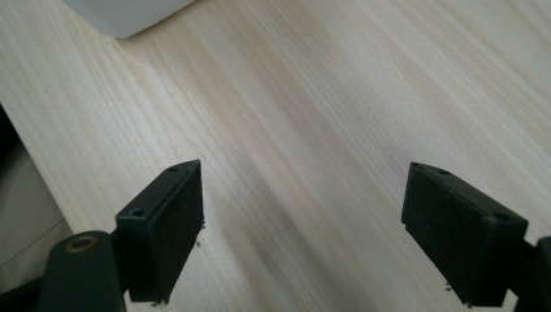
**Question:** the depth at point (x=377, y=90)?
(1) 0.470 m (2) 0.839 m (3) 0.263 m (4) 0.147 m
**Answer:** (4)

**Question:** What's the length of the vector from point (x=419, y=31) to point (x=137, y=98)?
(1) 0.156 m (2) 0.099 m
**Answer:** (1)

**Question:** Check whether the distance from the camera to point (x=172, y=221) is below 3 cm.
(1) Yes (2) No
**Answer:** (2)

